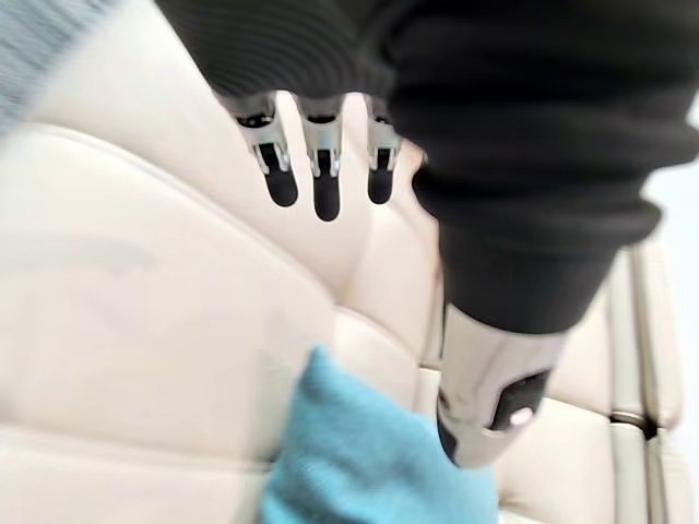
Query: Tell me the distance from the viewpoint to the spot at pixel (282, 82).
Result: 72 millimeters
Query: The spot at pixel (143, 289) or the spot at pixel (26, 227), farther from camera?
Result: the spot at pixel (143, 289)
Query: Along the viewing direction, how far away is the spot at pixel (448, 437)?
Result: 91 millimeters
